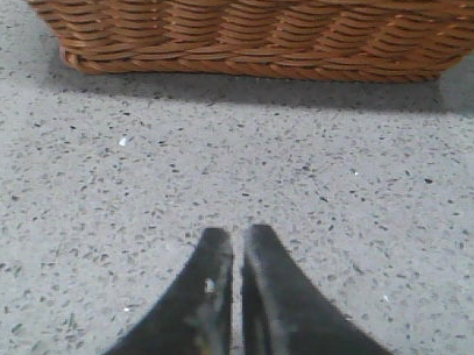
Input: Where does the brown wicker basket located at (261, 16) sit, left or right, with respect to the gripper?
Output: right
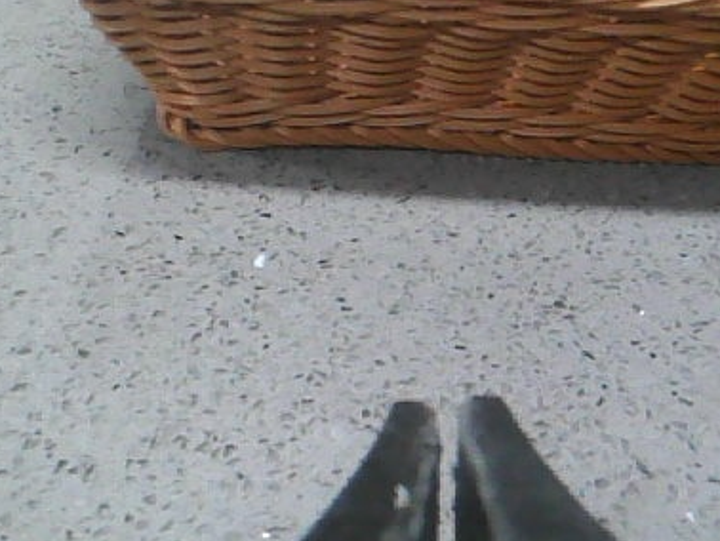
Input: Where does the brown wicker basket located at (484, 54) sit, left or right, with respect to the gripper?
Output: right
